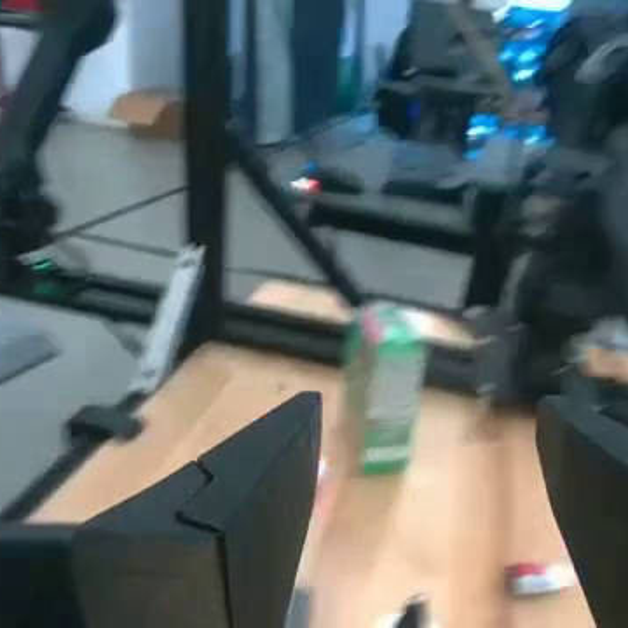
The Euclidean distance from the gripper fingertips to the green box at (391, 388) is 0.325 m.
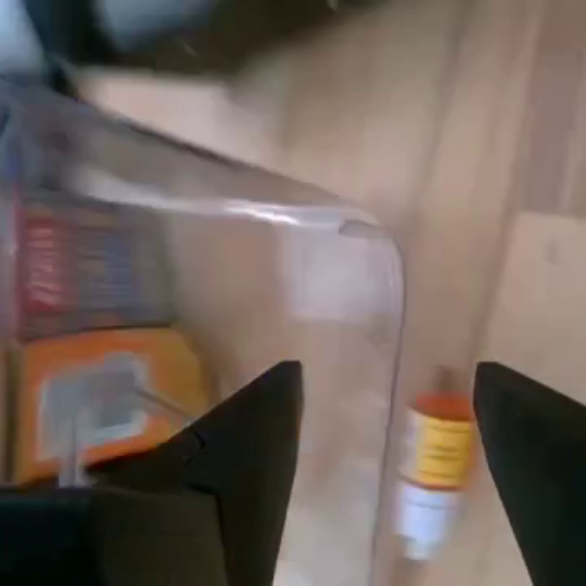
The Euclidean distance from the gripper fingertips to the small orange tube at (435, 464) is 0.050 m.
